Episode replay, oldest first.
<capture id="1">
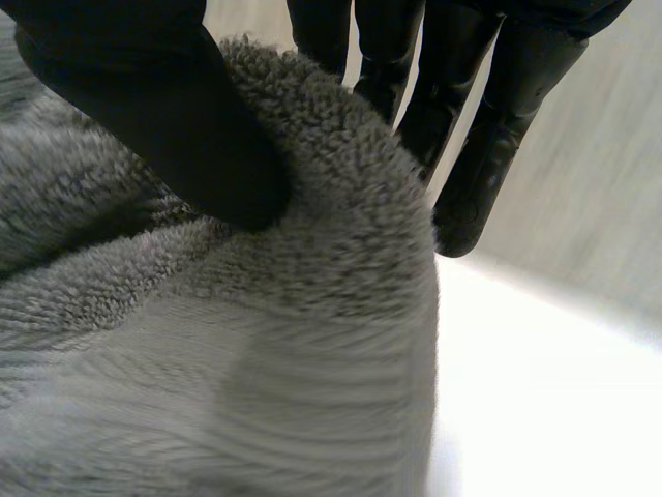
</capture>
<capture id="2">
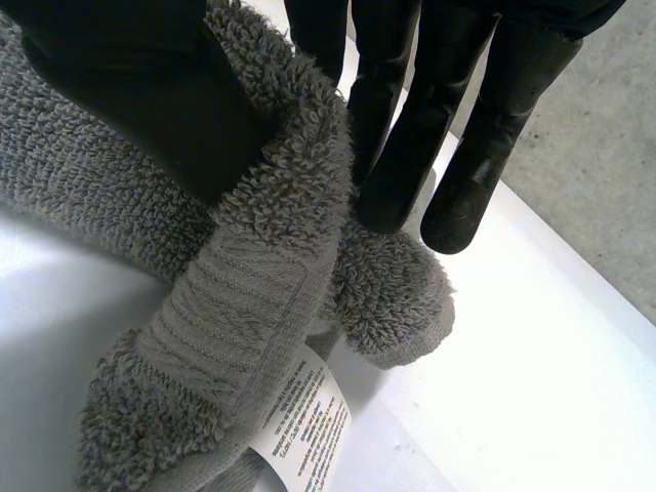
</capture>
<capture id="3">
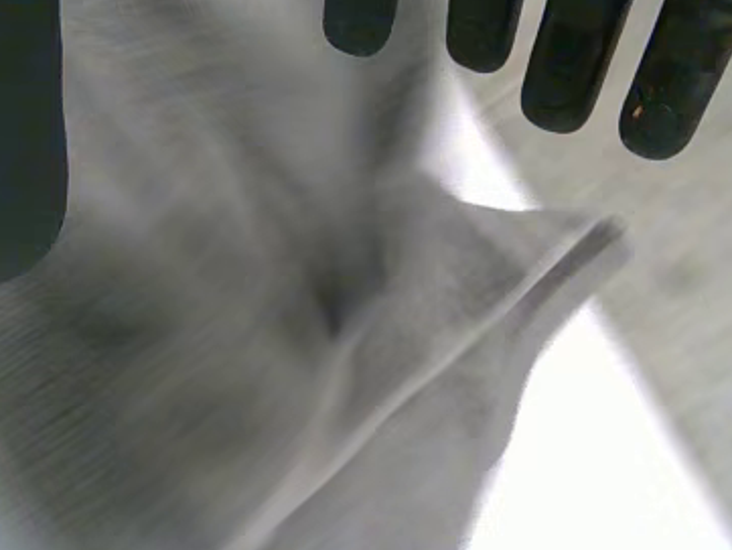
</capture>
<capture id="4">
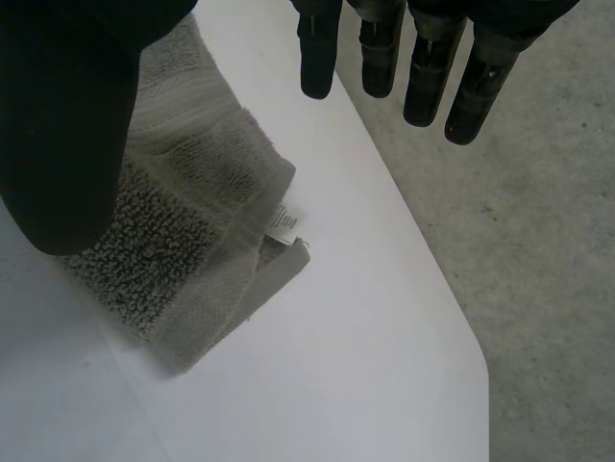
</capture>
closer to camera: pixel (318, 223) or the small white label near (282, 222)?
The small white label near (282, 222), it seems.

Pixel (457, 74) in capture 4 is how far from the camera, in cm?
It's 54.7 cm away.

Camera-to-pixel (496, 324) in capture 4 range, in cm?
Roughly 61.7 cm from the viewpoint.

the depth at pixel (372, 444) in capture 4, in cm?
Its depth is about 26.2 cm.

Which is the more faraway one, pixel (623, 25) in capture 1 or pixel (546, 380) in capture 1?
Pixel (623, 25) in capture 1 is more distant.

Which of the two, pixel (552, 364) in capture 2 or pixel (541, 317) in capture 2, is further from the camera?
Pixel (541, 317) in capture 2, I'd say.

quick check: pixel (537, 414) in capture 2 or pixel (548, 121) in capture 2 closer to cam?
pixel (537, 414) in capture 2

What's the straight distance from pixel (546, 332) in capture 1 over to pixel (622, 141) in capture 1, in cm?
25.0 cm or so.

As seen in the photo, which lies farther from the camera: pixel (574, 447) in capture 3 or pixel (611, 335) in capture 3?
Pixel (611, 335) in capture 3 is the farther one.

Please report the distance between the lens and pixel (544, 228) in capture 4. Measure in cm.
Roughly 55.2 cm from the viewpoint.

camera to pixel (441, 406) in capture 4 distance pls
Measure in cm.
I'd say 39.0 cm.

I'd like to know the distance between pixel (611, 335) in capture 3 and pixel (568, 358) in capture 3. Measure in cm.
It's about 11.1 cm.

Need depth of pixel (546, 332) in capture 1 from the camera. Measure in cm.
Roughly 44.4 cm from the viewpoint.

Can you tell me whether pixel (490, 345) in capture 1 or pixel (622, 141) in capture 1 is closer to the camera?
Pixel (490, 345) in capture 1 is the nearer one.

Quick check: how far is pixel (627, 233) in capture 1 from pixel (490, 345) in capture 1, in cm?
Close to 26.6 cm.

